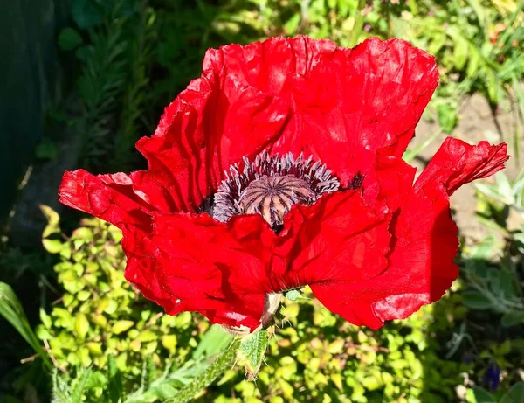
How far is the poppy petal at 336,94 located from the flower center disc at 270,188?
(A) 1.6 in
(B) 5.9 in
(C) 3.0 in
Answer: (A)
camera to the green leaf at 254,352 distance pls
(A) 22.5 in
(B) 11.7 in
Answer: (B)
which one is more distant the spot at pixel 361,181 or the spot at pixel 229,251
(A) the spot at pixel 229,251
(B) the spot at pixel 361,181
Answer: (B)
